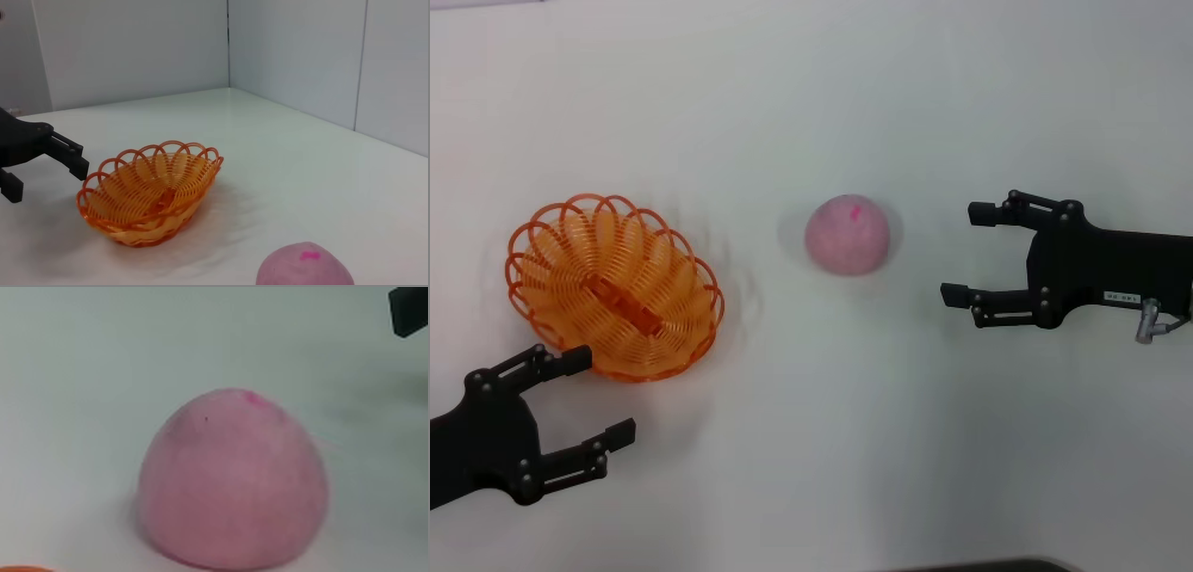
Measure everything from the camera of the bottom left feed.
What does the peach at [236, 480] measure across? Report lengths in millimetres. 60 mm
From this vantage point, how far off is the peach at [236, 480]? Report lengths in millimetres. 346 mm
